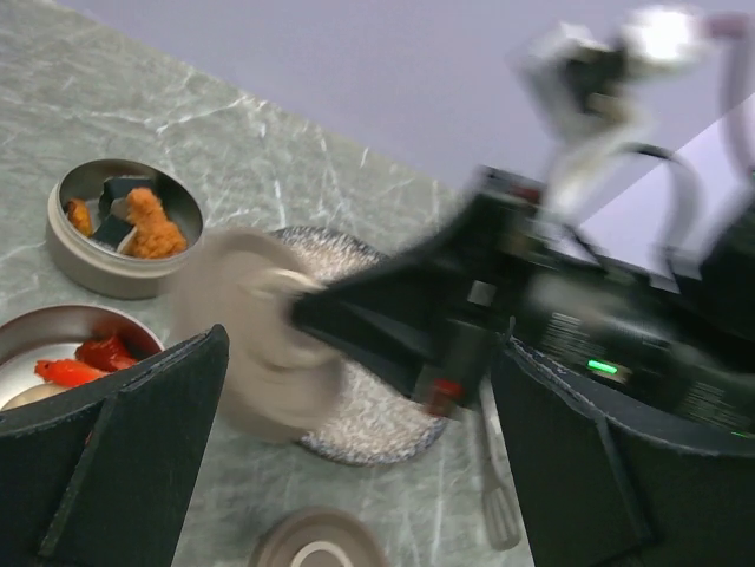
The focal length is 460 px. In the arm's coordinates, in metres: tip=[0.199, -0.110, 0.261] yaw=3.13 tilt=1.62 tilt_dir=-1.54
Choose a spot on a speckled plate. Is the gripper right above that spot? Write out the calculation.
Speckled plate: at (375, 428)
Spot straight below the gripper: (144, 526)
Offset right in the image ~ 0.173 m
Offset up in the image ~ 0.115 m
Image right, in the arm's axes = (cos(yaw), sin(yaw)) = (cos(3.13), sin(3.13)) = (-1.000, 0.012)
Image up, in the arm's axes = (-sin(yaw), cos(yaw)) = (-0.012, -1.000)
Move = offset right * image right + offset up * image up = 0.173 * (-1.000, 0.012) + 0.115 * (-0.012, -1.000) = (-0.174, -0.113) m
Target = tip + move = (0.199, -0.110) + (-0.174, -0.113) = (0.025, -0.223) m
Length of the move = sqrt((-0.174)**2 + (-0.113)**2) = 0.207 m
Lined up (within 0.02 m)? 0.207 >= 0.02, so no
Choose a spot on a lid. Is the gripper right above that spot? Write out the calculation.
Lid: at (240, 282)
Spot straight below the gripper: (144, 526)
Offset right in the image ~ -0.024 m (as if seen from straight overhead; perspective puts the point's pixel right of the landing spot)
Offset up in the image ~ 0.076 m
Image right, in the arm's axes = (cos(yaw), sin(yaw)) = (cos(3.13), sin(3.13)) = (-1.000, 0.012)
Image up, in the arm's axes = (-sin(yaw), cos(yaw)) = (-0.012, -1.000)
Move = offset right * image right + offset up * image up = -0.024 * (-1.000, 0.012) + 0.076 * (-0.012, -1.000) = (0.023, -0.076) m
Target = tip + move = (0.199, -0.110) + (0.023, -0.076) = (0.222, -0.186) m
Length of the move = sqrt(0.023**2 + (-0.076)**2) = 0.079 m
Lined up (within 0.02 m)? 0.079 >= 0.02, so no
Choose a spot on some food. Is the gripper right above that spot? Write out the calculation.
Food: at (77, 212)
Spot straight below the gripper: (144, 526)
Offset right in the image ~ -0.126 m
Offset up in the image ~ 0.176 m
Image right, in the arm's axes = (cos(yaw), sin(yaw)) = (cos(3.13), sin(3.13)) = (-1.000, 0.012)
Image up, in the arm's axes = (-sin(yaw), cos(yaw)) = (-0.012, -1.000)
Move = offset right * image right + offset up * image up = -0.126 * (-1.000, 0.012) + 0.176 * (-0.012, -1.000) = (0.124, -0.178) m
Target = tip + move = (0.199, -0.110) + (0.124, -0.178) = (0.323, -0.288) m
Length of the move = sqrt(0.124**2 + (-0.178)**2) = 0.217 m
Lined up (within 0.02 m)? 0.217 >= 0.02, so no
